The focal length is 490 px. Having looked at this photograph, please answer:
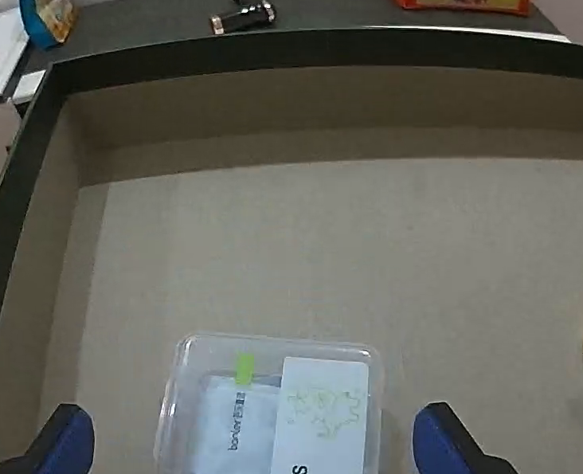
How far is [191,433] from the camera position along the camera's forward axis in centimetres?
11.8

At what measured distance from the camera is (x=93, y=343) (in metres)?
0.166

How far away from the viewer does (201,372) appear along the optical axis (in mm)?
127

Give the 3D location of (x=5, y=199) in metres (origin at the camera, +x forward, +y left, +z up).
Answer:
(0.146, 0.097, 0.014)

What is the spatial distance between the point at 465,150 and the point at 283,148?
3.43 inches

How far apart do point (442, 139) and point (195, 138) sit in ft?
0.381

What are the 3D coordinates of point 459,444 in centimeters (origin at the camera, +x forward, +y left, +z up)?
(9.0, -3.5, -4.2)

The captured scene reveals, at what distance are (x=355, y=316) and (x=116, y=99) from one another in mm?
137

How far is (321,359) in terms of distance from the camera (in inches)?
5.08

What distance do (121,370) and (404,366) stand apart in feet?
0.323

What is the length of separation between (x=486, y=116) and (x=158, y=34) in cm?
82.8

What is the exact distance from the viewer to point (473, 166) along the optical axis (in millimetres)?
220

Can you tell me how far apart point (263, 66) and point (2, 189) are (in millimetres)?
117

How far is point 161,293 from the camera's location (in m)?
0.179

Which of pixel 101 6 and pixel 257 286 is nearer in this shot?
pixel 257 286

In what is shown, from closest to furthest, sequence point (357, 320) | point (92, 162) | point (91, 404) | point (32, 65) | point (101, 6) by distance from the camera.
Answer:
point (91, 404) → point (357, 320) → point (92, 162) → point (32, 65) → point (101, 6)

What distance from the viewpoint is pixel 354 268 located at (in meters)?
0.186

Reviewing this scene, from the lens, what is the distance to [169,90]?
0.203 meters

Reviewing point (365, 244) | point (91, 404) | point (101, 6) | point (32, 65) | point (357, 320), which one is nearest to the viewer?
point (91, 404)

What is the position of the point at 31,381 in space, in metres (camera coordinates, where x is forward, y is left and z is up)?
(0.145, 0.088, -0.048)

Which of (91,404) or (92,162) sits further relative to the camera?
(92,162)

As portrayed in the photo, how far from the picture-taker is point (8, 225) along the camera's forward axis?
0.481ft
